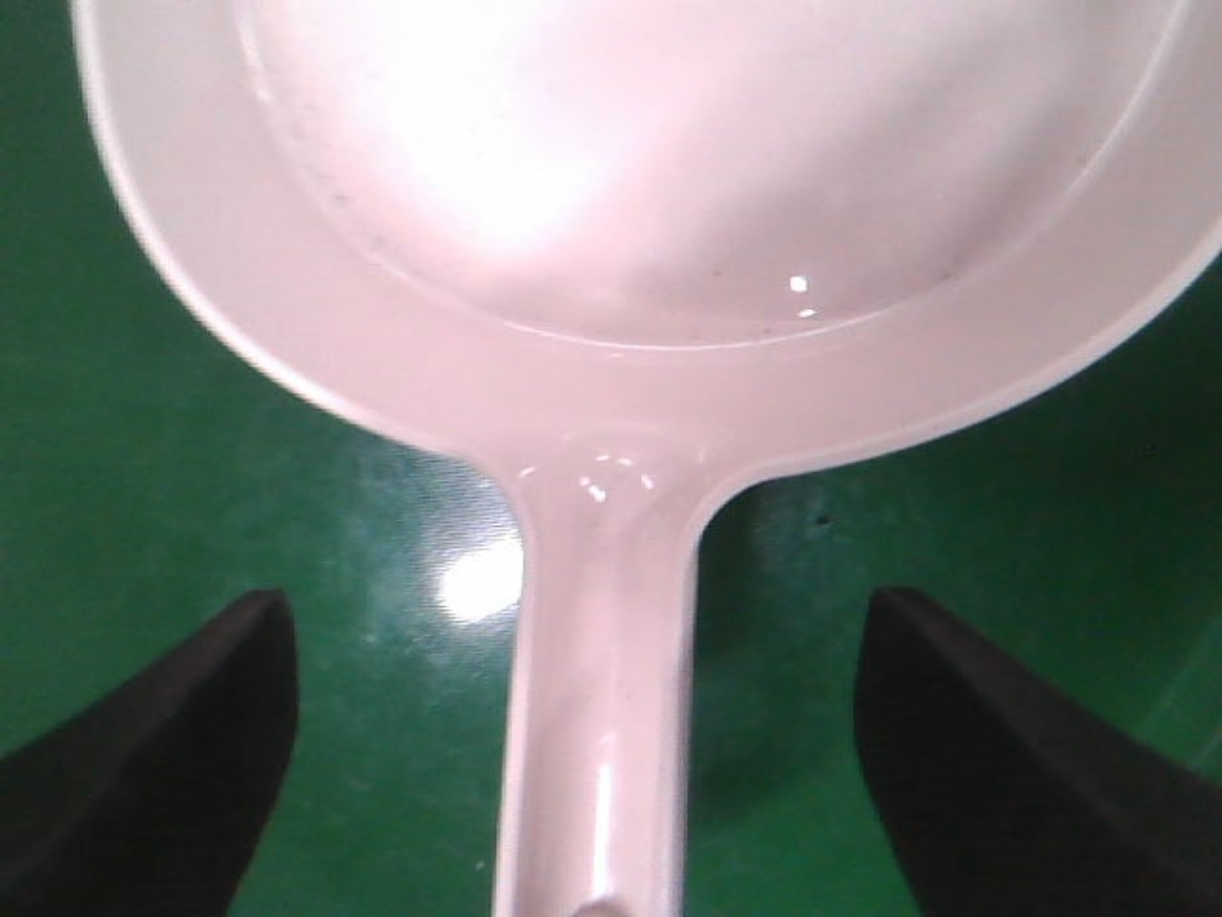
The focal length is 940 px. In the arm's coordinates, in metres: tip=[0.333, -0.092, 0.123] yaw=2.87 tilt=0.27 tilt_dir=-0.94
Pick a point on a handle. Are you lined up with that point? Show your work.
Handle: pixel (600, 692)
Going straight down, the gripper lands at: (624, 560)
Error right in the image: about -0.003 m
Error up in the image: about -0.020 m
Image right, in the arm's axes = (cos(yaw), sin(yaw)) = (cos(2.87), sin(2.87)) = (-0.963, 0.268)
Image up, in the arm's axes = (-sin(yaw), cos(yaw)) = (-0.268, -0.963)
Move = error right * image right + error up * image up = -0.003 * (-0.963, 0.268) + (-0.020) * (-0.268, -0.963) = (0.008, 0.018) m
Target = tip + move = (0.333, -0.092) + (0.008, 0.018) = (0.341, -0.074) m
Length of the move = sqrt(0.008^2 + 0.018^2) = 0.01970 m
Lined up (within 0.02 m)? 0.01970 < 0.02, so yes
